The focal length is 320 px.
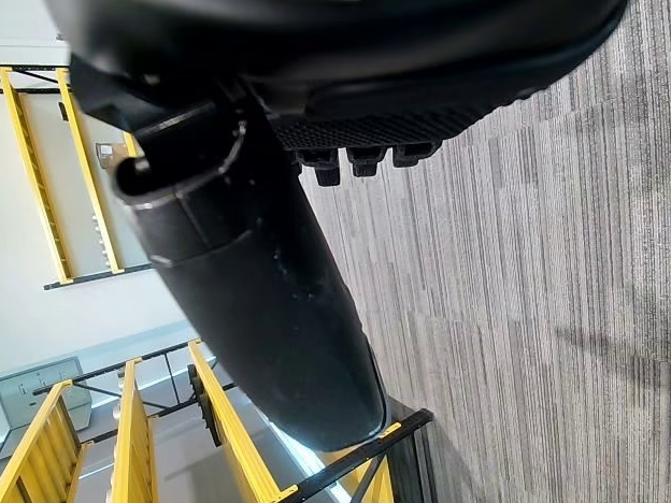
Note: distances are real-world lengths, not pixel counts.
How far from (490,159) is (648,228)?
1.007 feet

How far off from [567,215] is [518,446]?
1.984 feet

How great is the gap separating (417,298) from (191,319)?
1.018 metres

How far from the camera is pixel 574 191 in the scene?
605mm

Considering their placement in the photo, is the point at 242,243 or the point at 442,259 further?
the point at 442,259

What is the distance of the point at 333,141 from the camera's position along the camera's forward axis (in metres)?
0.078

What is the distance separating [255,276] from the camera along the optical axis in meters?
0.061

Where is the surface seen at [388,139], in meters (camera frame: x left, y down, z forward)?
(-0.012, -0.026, 0.077)

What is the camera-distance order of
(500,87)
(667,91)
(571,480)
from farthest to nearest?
(571,480) → (667,91) → (500,87)

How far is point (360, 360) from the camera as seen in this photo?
0.079 meters

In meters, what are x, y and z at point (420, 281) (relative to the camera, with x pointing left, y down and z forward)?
(-0.264, 0.091, 1.007)

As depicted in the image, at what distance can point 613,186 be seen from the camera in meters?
0.556

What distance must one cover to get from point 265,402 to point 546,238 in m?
0.741

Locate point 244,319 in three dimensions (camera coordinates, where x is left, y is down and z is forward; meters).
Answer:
(0.018, 0.013, 0.063)

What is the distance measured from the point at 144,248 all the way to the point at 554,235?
75.7 cm

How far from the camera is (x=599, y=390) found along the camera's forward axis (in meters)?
0.643

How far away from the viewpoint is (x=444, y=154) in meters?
0.835

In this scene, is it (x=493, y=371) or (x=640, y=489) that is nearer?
(x=640, y=489)

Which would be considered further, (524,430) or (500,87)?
(524,430)

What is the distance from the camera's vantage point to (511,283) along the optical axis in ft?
2.472

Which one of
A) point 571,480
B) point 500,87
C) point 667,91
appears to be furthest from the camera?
point 571,480

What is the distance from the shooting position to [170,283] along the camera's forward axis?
0.061 m

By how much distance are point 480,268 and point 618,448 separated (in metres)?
0.442
